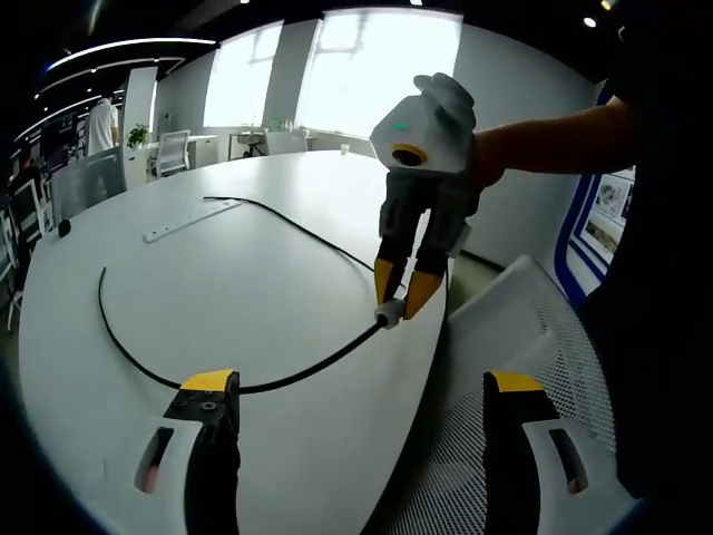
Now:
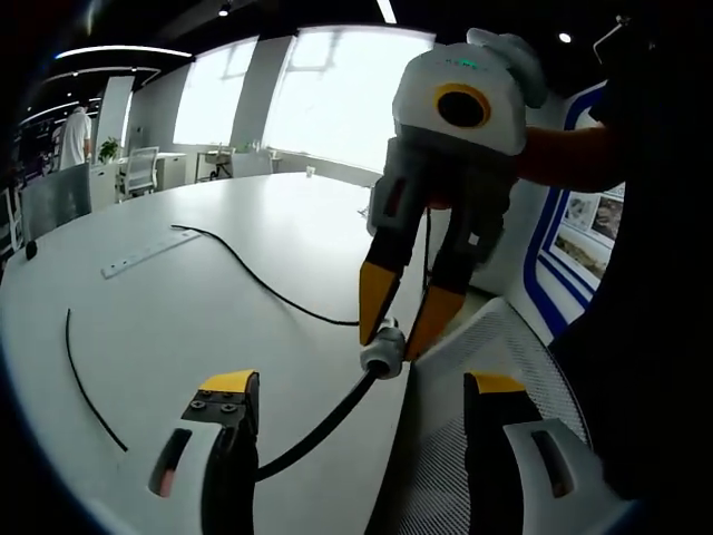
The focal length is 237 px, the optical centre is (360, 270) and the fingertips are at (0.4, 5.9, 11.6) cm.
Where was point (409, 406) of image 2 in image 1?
[441, 359]
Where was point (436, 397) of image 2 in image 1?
[467, 352]
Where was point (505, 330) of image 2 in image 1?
[533, 285]
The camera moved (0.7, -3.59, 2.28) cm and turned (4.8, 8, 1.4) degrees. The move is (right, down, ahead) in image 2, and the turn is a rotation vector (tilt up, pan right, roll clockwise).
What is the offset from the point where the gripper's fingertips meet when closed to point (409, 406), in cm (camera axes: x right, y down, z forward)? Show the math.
Same point in image 1: (441, 359)
Lens distortion: too large to triangulate
Depth by eye ≈ 28.1 cm
Right of the camera ≈ 6.7 cm
Down from the camera ≈ 18.6 cm
From the fingertips = (right, down, depth) - fingertips = (6.7, 18.6, 28.1) - (0.4, 5.9, 11.6) = (6.3, 12.7, 16.5) cm
Between the fingers? no
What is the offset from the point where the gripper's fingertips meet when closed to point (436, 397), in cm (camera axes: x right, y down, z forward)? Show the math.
Same point in image 1: (467, 352)
Lens distortion: too large to triangulate
Depth by eye ≈ 26.6 cm
Right of the camera ≈ 9.9 cm
Down from the camera ≈ 16.5 cm
From the fingertips = (right, down, depth) - fingertips = (9.9, 16.5, 26.6) - (0.4, 5.9, 11.6) = (9.5, 10.6, 15.0) cm
Between the fingers? no
